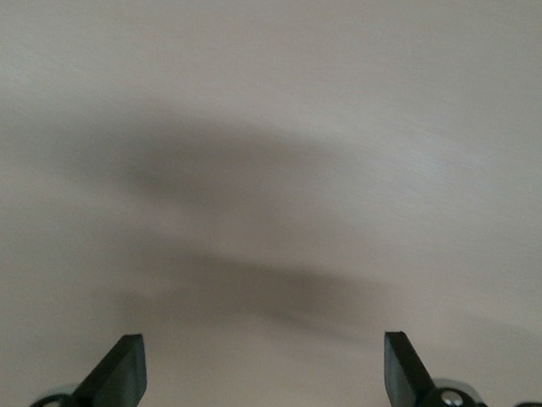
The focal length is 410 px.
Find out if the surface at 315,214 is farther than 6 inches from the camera Yes
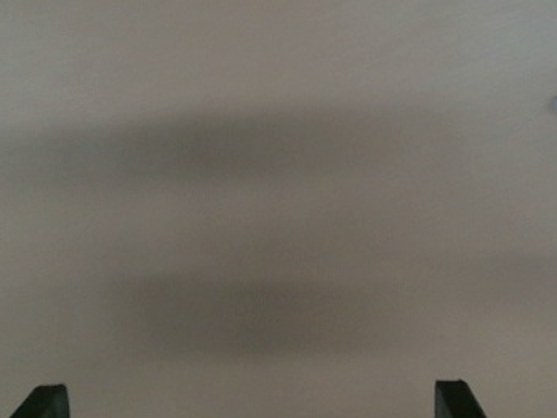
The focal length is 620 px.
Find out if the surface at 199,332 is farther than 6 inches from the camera Yes
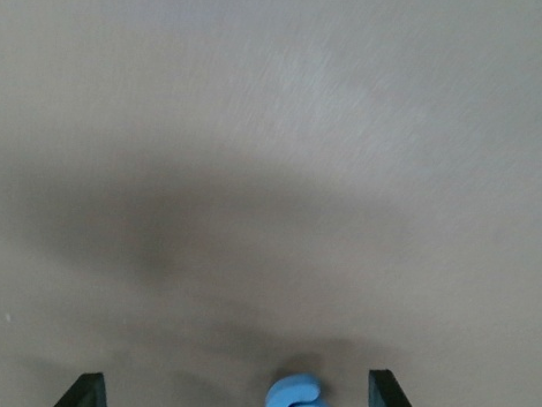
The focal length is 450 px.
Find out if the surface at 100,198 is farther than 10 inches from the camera No
